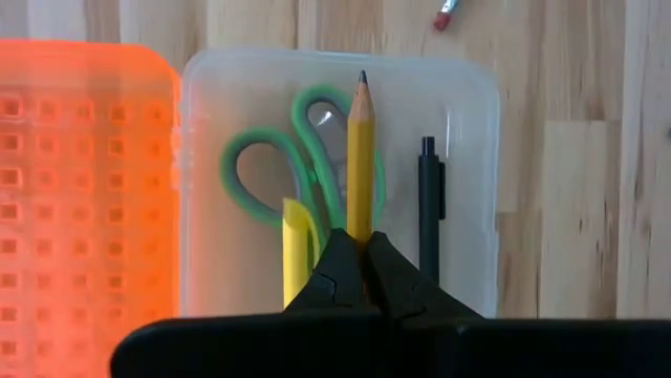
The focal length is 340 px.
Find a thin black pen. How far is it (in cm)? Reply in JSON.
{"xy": [429, 210], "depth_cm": 16.8}
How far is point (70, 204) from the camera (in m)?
0.168
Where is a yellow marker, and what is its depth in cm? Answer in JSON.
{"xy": [297, 247], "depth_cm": 15.3}
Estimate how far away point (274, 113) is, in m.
0.160
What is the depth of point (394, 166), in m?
0.174
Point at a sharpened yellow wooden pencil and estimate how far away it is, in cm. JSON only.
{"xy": [360, 158], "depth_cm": 9.4}
